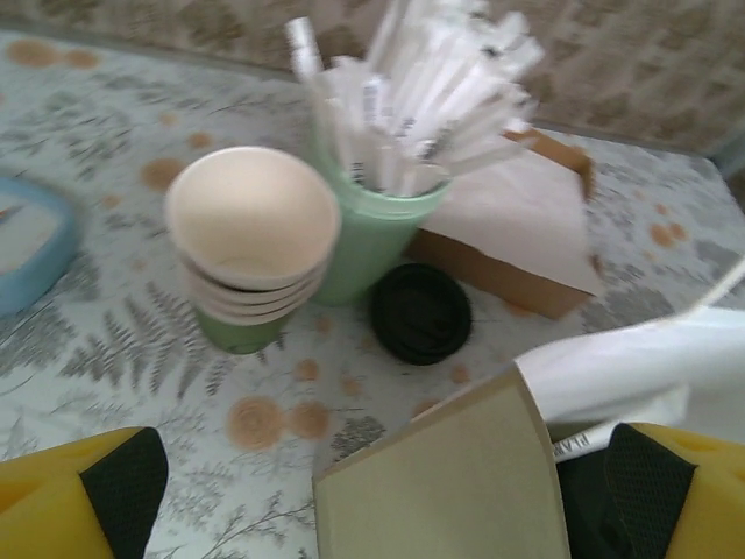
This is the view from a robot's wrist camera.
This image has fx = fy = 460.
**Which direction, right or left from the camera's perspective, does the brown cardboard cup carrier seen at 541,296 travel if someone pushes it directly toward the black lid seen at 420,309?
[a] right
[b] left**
b

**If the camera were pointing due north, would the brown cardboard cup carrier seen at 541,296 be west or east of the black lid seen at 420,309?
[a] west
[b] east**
b

